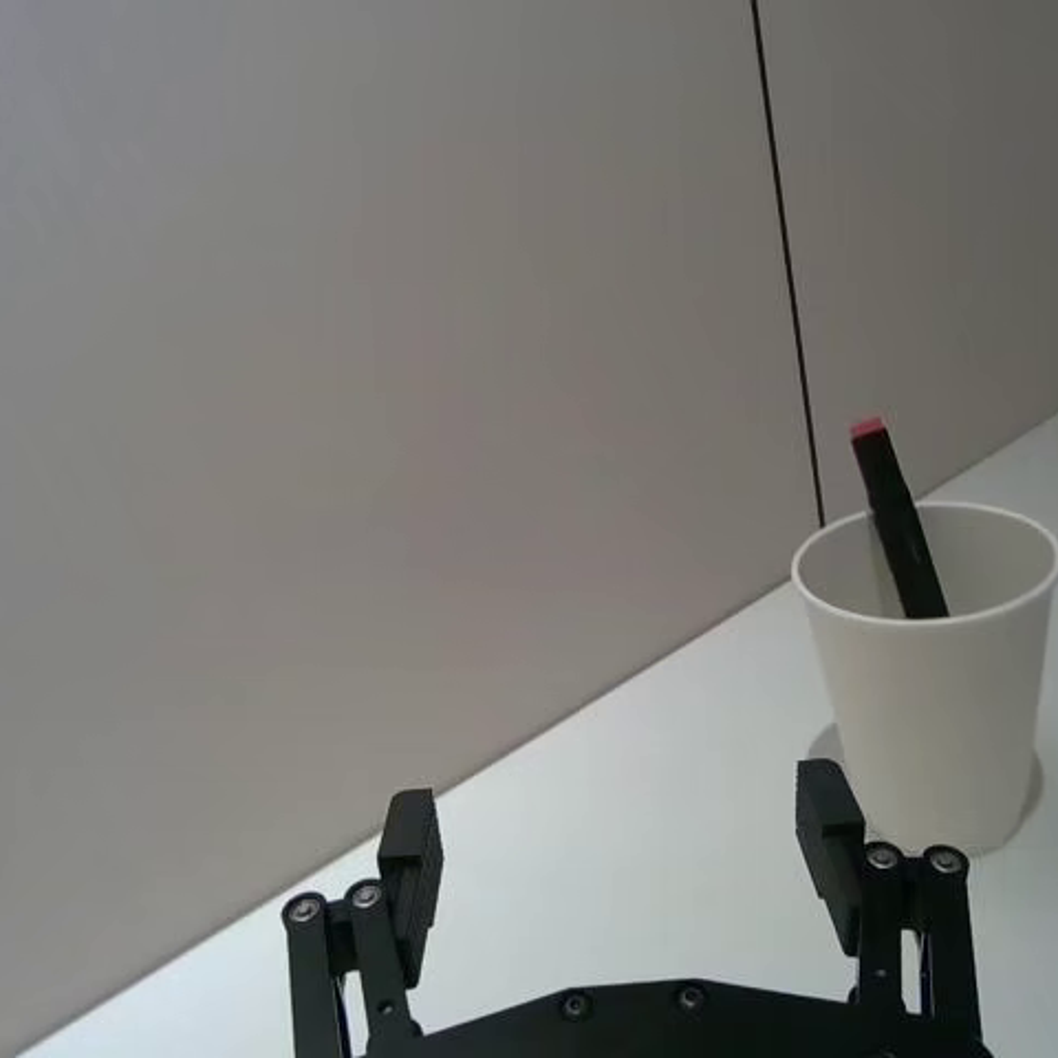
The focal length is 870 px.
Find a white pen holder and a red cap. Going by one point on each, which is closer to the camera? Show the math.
White pen holder: pixel (931, 695), depth: about 28.7 cm
Red cap: pixel (867, 428), depth: about 34.3 cm
Depths: 28.7 < 34.3
Closer: white pen holder
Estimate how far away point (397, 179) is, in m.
0.356
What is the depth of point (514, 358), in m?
0.404
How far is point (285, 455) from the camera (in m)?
0.351
